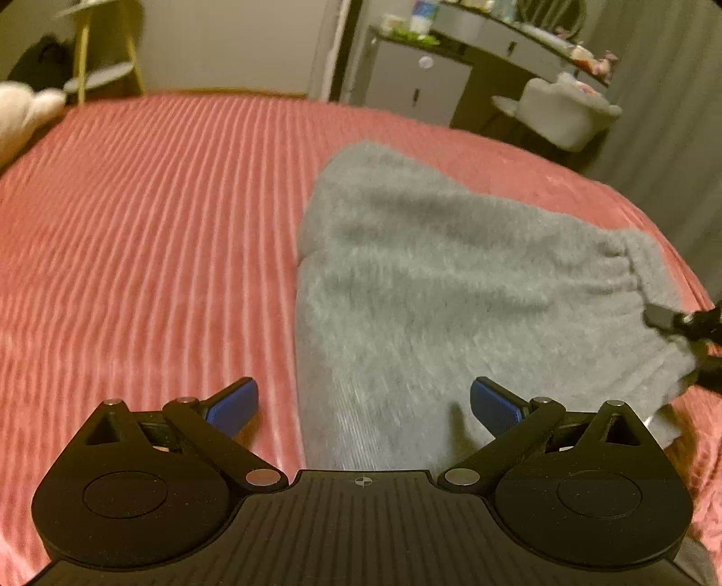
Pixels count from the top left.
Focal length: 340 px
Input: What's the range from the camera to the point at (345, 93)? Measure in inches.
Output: About 52.8 inches.
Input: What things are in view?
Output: A grey cloth, a pink striped bed cover, black gripper parts, a pale chair, a small stool or side table, and a desk with a mirror.
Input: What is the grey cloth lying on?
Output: A pink striped bed cover
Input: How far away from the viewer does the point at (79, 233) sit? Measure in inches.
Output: About 8.0 inches.
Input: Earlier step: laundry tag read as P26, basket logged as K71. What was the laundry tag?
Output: P26
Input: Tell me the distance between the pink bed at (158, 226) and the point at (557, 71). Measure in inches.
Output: About 66.0 inches.
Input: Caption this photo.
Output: A grey cloth spread on a pink striped bed, seen from between a robot's black grippers.
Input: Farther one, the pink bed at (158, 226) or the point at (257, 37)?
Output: The point at (257, 37).
